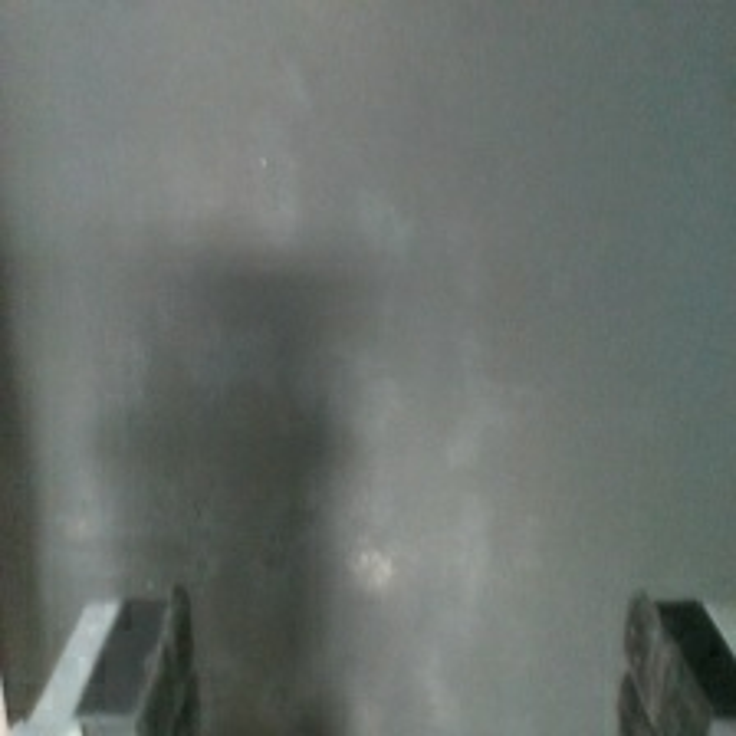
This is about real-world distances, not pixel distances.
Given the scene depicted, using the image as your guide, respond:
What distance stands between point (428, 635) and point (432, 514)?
2.8 cm

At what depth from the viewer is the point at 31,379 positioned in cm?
15.6

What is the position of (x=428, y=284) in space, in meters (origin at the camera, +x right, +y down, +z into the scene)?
(0.017, -0.013, 0.157)

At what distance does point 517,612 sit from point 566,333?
0.199ft

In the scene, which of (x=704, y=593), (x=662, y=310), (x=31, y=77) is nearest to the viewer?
(x=31, y=77)

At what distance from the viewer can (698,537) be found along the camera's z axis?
0.185 meters

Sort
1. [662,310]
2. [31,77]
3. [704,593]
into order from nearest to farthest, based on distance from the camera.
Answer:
[31,77] < [662,310] < [704,593]

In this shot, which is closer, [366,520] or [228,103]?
[228,103]

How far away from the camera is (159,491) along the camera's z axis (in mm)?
166

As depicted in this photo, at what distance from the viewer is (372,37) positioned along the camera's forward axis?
5.59 inches

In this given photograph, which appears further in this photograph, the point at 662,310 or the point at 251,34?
the point at 662,310

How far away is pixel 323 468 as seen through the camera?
16.8cm

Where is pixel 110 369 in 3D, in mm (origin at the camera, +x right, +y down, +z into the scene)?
(-79, 1, 157)

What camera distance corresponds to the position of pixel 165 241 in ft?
0.491

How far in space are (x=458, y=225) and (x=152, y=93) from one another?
8.8 cm

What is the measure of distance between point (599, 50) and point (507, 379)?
60mm

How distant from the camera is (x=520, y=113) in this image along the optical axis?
0.488 ft

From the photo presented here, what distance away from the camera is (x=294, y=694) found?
18.7 centimetres

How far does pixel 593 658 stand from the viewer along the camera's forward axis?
193 millimetres

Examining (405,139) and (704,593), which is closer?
(405,139)

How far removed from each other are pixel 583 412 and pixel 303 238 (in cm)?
9.6

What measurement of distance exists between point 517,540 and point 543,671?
3.5 centimetres

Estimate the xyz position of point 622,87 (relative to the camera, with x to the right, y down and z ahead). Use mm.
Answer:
(71, -44, 149)
